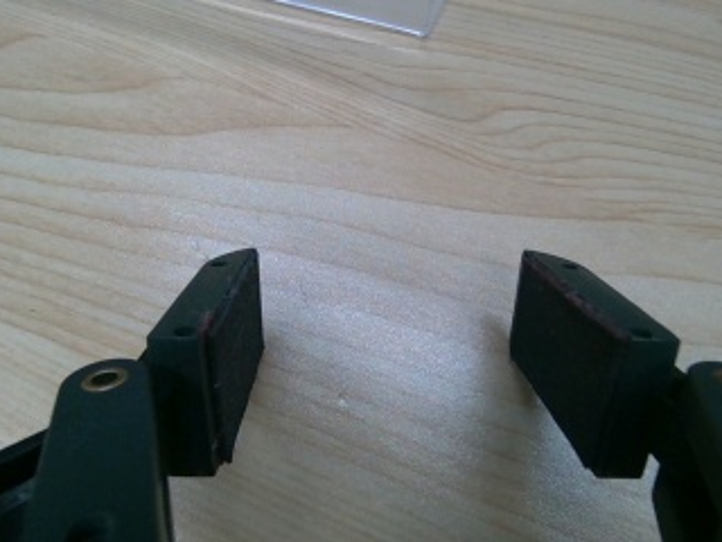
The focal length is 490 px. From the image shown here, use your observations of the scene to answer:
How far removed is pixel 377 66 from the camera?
15.1 centimetres

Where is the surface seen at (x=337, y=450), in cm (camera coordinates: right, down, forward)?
(-0.5, 3.6, 9.6)

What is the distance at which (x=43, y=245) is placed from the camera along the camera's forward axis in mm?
116

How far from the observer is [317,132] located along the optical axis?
137 millimetres

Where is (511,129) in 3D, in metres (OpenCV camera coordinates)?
(0.043, -0.040, 0.140)

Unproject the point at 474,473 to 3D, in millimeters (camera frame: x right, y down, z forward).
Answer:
(22, 40, 96)

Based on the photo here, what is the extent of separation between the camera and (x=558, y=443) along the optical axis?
9.9 cm

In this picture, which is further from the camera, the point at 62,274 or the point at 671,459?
the point at 62,274

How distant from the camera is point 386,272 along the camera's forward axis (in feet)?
0.381

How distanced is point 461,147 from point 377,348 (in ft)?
0.209

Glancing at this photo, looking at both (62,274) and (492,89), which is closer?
(62,274)

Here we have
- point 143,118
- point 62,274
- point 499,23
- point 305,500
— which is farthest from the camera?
point 499,23

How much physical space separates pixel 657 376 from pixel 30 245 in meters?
0.133

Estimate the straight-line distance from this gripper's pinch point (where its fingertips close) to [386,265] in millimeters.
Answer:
8

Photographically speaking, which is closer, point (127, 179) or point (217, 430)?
point (217, 430)

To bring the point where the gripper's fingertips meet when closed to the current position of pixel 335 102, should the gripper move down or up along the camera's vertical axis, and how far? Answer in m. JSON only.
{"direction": "up", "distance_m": 0.053}

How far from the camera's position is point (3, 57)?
0.487 ft

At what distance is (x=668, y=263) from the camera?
120mm

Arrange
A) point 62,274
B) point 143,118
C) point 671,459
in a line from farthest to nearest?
point 143,118 > point 62,274 > point 671,459

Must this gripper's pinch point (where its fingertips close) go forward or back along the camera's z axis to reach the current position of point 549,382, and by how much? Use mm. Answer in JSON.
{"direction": "back", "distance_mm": 29}

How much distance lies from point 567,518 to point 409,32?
5.63 inches

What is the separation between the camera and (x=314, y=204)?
0.410 ft

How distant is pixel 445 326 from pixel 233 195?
6.3 cm

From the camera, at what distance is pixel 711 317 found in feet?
0.374

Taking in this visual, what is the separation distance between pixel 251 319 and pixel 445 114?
0.299 ft

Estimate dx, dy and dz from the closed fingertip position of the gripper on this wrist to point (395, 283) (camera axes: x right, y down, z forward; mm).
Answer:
(3, -1, 5)

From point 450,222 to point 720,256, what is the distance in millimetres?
67
